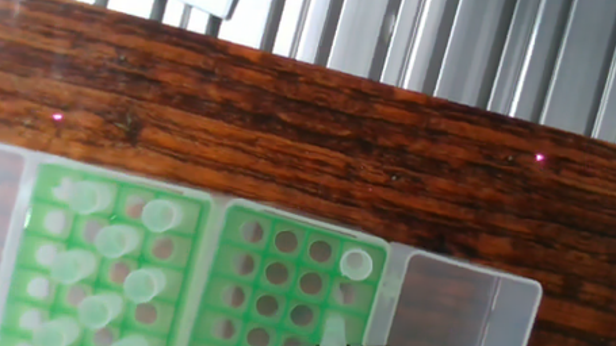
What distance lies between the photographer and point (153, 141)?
0.438 m

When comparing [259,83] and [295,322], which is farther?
[259,83]

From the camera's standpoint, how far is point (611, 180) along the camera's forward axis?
0.425m

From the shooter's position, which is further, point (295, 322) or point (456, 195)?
point (456, 195)

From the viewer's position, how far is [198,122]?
437 millimetres

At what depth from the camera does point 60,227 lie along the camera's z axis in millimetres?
303

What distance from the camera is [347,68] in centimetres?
43.6

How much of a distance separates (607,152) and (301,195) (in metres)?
0.220

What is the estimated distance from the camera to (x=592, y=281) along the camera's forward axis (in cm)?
42.5

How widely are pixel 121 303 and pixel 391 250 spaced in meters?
0.133

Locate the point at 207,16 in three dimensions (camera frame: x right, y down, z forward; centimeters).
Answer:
(-7.0, -11.0, 43.9)

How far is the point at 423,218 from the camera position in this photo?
16.91 inches

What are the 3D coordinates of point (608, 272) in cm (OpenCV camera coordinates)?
(21.4, 7.1, 42.4)

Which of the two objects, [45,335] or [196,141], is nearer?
[45,335]

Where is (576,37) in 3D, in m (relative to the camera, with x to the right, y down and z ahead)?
(0.192, -0.097, 0.431)

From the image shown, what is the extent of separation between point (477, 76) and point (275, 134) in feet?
0.491

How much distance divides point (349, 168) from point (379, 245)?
0.461 feet

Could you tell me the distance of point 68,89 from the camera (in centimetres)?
44.0

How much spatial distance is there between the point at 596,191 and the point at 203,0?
12.16 inches

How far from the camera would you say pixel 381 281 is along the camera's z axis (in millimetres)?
296

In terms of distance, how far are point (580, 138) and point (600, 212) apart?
5.5cm
